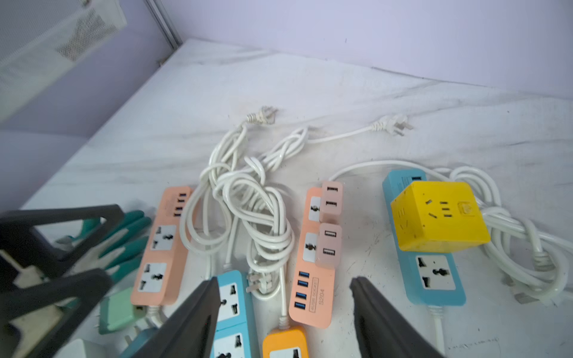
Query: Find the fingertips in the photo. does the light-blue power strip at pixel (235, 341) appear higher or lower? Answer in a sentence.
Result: The light-blue power strip at pixel (235, 341) is lower in the photo.
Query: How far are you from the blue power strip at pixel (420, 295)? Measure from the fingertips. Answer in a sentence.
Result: From the end effector fingertips to the blue power strip at pixel (420, 295) it is 213 mm.
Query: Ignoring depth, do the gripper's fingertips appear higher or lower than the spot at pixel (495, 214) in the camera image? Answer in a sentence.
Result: In the camera image, the gripper's fingertips appear lower than the spot at pixel (495, 214).
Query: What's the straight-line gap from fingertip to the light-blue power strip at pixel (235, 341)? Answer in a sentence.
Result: The separation between the fingertips and the light-blue power strip at pixel (235, 341) measures 190 mm.
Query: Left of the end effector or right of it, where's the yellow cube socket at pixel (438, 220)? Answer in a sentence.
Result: To bring the tool in line with the yellow cube socket at pixel (438, 220), nudge it right.
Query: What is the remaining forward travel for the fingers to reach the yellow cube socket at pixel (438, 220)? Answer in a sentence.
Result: The yellow cube socket at pixel (438, 220) lies ahead of the gripper tips, along the gripper axis, by 99 mm.
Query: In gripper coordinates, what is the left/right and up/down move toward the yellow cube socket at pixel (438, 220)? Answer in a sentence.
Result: The sideways and vertical offset from the gripper's axis to the yellow cube socket at pixel (438, 220) is 154 mm to the right and 39 mm down.
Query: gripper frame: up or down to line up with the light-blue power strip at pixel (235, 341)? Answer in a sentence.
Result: In the tool frame, pointing straight at the light-blue power strip at pixel (235, 341) requires the gripper to move down.
